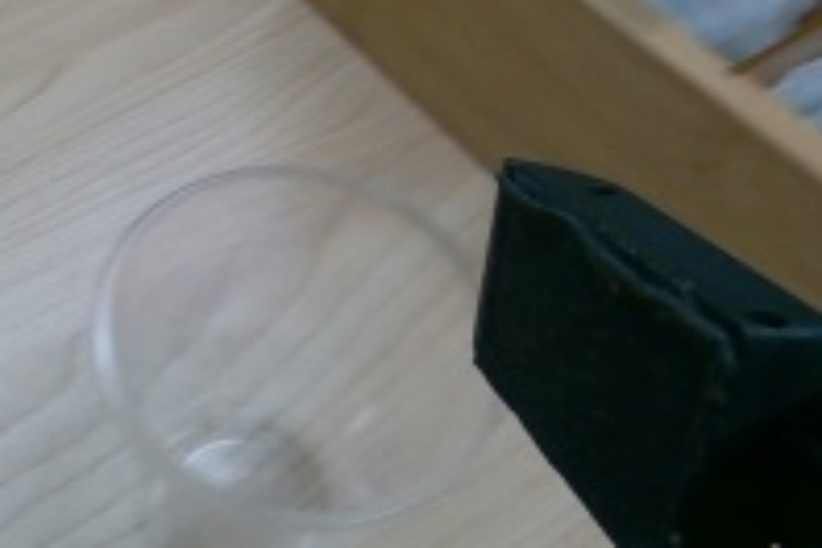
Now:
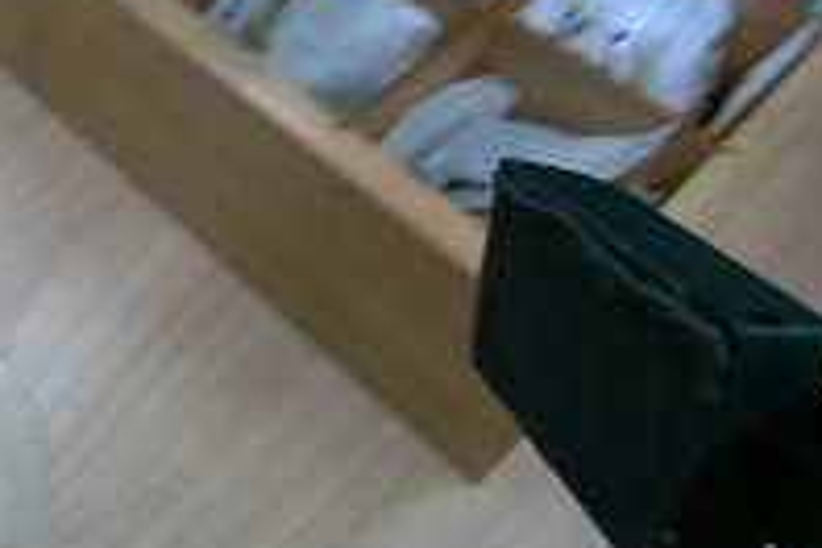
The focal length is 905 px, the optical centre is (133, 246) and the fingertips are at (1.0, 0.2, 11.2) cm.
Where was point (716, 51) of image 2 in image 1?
out of view
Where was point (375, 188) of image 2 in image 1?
[780, 139]
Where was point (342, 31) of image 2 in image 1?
out of view
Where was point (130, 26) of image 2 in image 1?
out of view
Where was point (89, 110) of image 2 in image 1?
[408, 49]
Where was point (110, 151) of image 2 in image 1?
[418, 93]
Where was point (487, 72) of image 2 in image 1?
out of view
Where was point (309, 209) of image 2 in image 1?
[674, 157]
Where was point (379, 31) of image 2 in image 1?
out of view
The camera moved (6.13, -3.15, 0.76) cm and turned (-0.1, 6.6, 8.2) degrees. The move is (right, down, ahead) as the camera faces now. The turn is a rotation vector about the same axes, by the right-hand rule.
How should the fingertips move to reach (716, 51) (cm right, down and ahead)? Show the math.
Match in image 1: out of view, so can't triangulate
Depth ≈ 26.6 cm
Right of the camera ≈ 17.3 cm
Down from the camera ≈ -5.8 cm
Offset = (right, down, depth) − fingertips = (17.3, -5.8, 26.6) − (1.0, 0.2, 11.2) = (16.3, -6.0, 15.4) cm
Between the fingers? no
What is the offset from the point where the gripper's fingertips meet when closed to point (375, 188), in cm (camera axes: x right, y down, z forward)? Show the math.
Match in image 1: (780, 139)
Lens distortion: small
Without the rotation = (780, 139) rotated by (0.1, -6.6, -8.2) degrees = (614, 67)
Shift in x = 614 − 375 = 239 px
Pixels from centre = 614 − 133 = 481 px
Depth = (focal length × move right − pixels from centre × move ahead) ÷ shift = (905 × 6.13 − 481 × 0.76) ÷ 239 = (5547.65 − 365.56) ÷ 239 = 5182.09 ÷ 239 = 21.7 cm
Right of the camera = (x − centre x) × depth ÷ focal length = (375 − 133) × 21.7 ÷ 905 = 5.8 cm
Down from the camera = (y − centre y) × depth ÷ focal length = (188 − 246) × 21.7 ÷ 905 = -1.4 cm
Offset = (right, down, depth) − fingertips = (5.8, -1.4, 21.7) − (1.0, 0.2, 11.2) = (4.8, -1.6, 10.5) cm
Between the fingers? no
